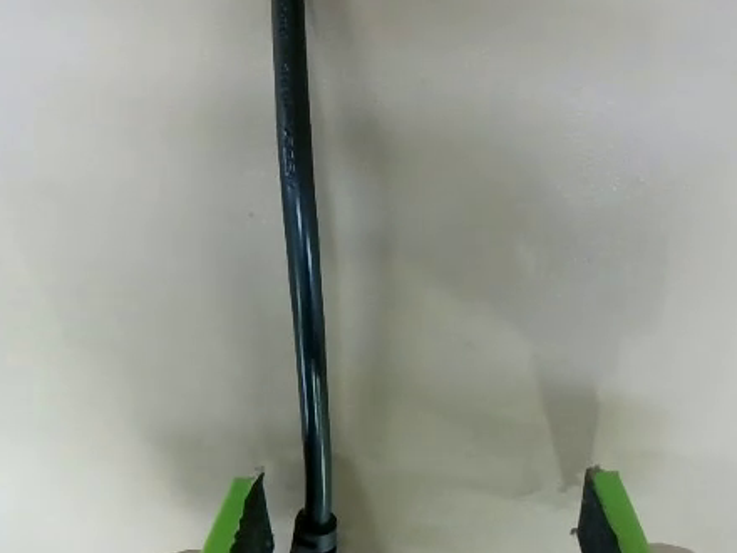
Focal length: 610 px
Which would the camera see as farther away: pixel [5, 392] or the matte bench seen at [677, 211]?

Comparing how far pixel [5, 392] and the matte bench seen at [677, 211] are from the camera, the farther is pixel [5, 392].

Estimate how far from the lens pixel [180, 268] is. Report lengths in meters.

Pixel [180, 268] appears at a camera distance of 0.139 metres.

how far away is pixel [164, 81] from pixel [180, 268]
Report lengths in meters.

The Euclidean distance from pixel [180, 268] to pixel [164, 81] measures 0.043 metres.

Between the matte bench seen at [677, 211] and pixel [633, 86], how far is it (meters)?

From pixel [633, 86] to the matte bench seen at [677, 211] it is 0.030 metres.

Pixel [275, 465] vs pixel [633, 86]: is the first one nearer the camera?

No

